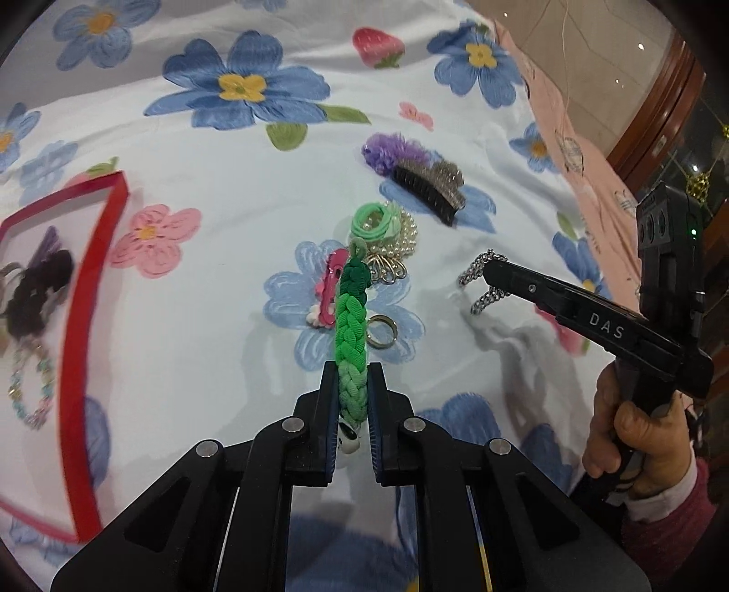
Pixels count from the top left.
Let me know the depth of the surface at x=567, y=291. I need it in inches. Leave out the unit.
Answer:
4.8
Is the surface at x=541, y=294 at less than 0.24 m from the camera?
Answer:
yes
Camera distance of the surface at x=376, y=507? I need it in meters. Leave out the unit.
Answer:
0.104
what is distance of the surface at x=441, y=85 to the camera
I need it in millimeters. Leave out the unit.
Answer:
436
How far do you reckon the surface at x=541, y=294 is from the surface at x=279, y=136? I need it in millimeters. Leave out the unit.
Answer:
296
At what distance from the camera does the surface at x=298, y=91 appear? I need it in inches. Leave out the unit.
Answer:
13.7
